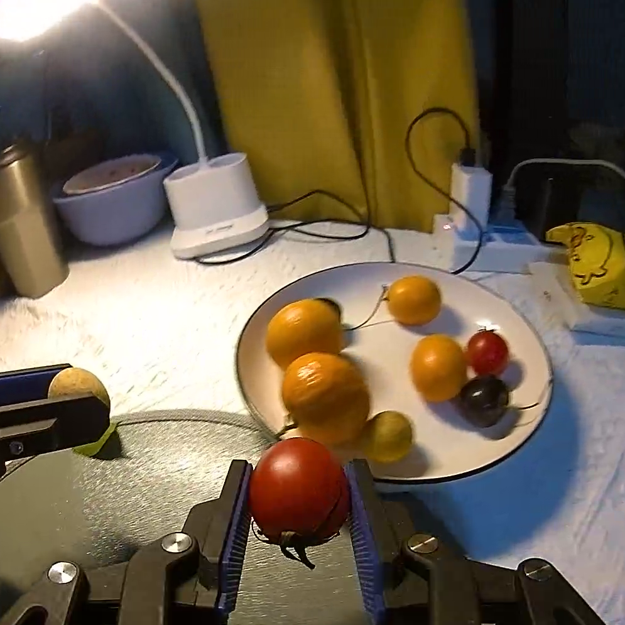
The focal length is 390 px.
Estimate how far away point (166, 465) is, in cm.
19.0
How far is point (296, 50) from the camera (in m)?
0.25
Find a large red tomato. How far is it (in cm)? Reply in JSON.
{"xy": [297, 492], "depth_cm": 9.9}
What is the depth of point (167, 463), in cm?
19.1
